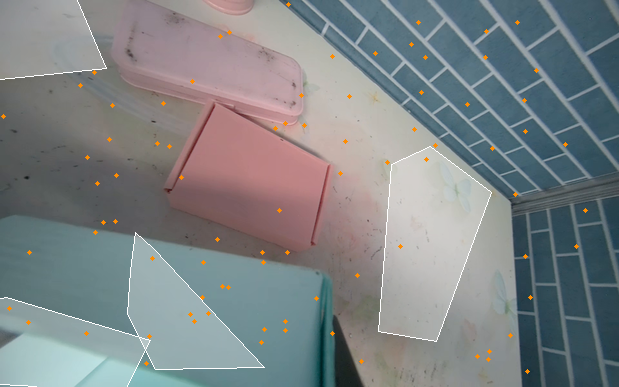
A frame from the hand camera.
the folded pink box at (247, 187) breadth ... 15 centimeters
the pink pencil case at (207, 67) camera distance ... 25 centimeters
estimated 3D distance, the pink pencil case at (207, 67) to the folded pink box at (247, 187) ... 14 centimeters
